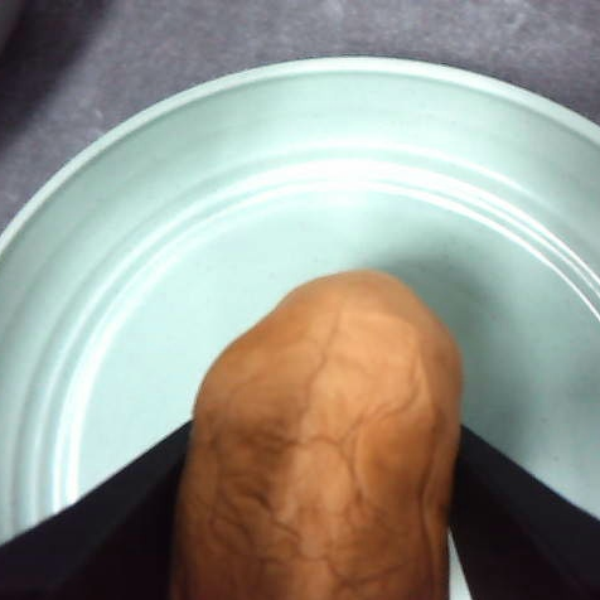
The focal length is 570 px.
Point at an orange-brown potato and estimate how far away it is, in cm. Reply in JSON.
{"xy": [317, 479], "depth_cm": 7.6}
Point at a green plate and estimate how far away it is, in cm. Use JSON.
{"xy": [557, 251], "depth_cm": 13.3}
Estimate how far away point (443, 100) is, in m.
0.129
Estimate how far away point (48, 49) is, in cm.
18.5
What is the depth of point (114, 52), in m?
0.179
